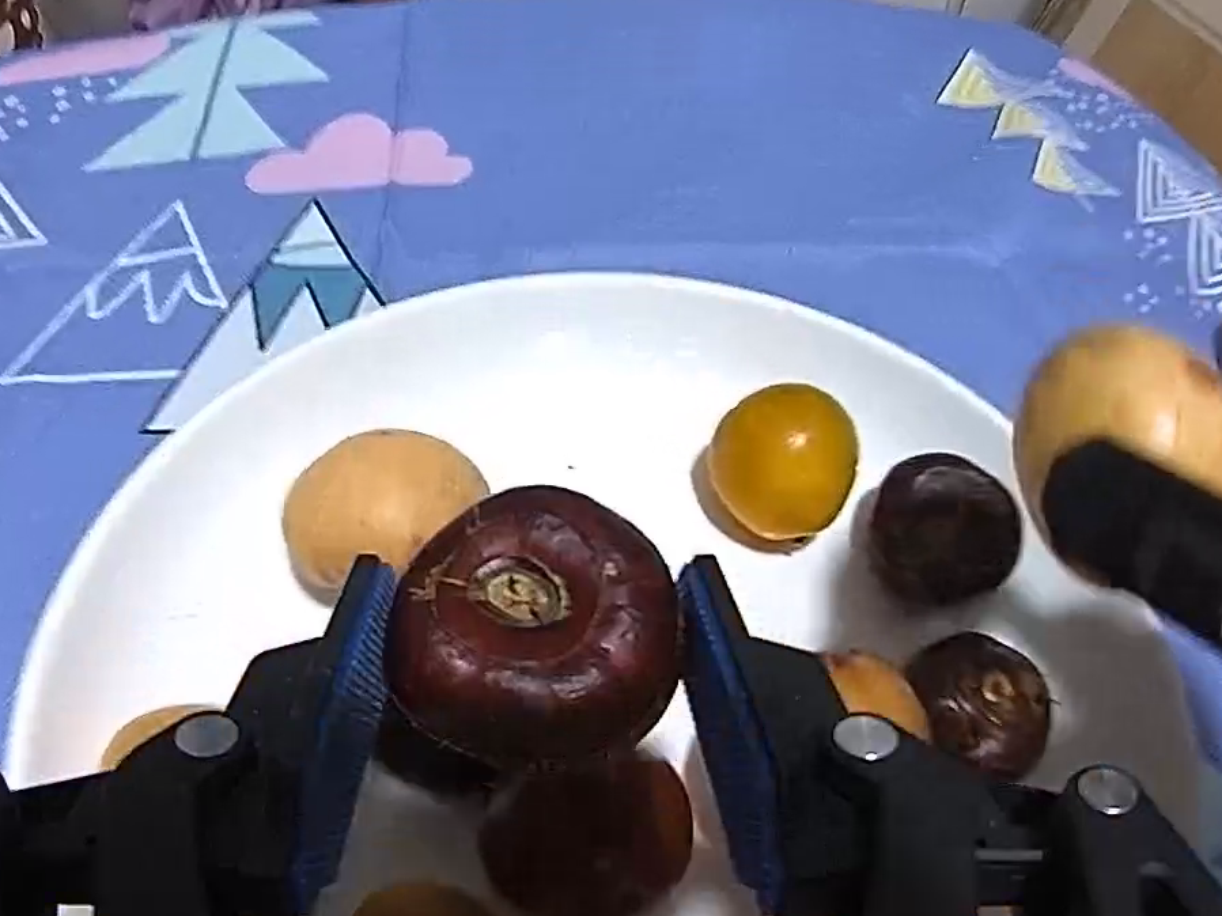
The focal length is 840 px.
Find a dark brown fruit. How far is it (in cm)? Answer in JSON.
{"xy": [533, 633], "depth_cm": 10.5}
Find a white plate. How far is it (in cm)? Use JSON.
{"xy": [594, 382], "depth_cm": 22.2}
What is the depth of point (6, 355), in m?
0.24
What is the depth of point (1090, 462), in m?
0.10
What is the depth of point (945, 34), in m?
0.45
